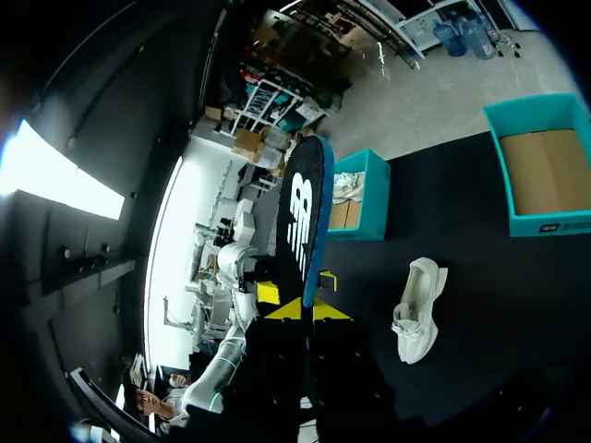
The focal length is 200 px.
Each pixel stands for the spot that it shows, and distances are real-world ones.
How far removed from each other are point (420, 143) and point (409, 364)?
66.83 inches

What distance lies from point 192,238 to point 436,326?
477.0 cm

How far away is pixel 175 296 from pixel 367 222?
16.063 feet

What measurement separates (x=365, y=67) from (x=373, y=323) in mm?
3844

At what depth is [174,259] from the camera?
3.772 metres

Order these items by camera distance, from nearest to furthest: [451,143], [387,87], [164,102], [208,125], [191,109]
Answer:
[451,143]
[387,87]
[164,102]
[191,109]
[208,125]

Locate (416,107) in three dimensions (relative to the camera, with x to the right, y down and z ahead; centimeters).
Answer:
(112.0, -123.9, 149.2)

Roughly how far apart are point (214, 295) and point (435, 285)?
4377 mm

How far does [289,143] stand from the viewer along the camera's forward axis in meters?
2.857

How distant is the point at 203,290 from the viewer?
1.340 metres

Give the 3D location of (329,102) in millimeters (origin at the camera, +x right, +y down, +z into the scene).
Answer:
(343, -2061, 2727)

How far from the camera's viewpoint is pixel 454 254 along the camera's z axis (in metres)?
0.407

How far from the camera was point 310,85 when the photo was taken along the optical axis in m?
2.599

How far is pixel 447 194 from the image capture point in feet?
1.520

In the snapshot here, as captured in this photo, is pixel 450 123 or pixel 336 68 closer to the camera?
pixel 450 123

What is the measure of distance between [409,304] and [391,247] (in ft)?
0.737

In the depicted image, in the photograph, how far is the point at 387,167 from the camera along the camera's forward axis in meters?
0.673

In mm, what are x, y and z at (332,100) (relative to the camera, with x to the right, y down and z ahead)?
(415, -2159, 2767)

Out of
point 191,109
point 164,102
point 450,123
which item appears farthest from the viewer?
point 191,109

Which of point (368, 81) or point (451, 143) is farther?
point (368, 81)

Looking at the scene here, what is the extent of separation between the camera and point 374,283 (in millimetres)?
618

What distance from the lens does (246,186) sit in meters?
4.324

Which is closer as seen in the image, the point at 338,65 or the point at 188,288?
the point at 188,288
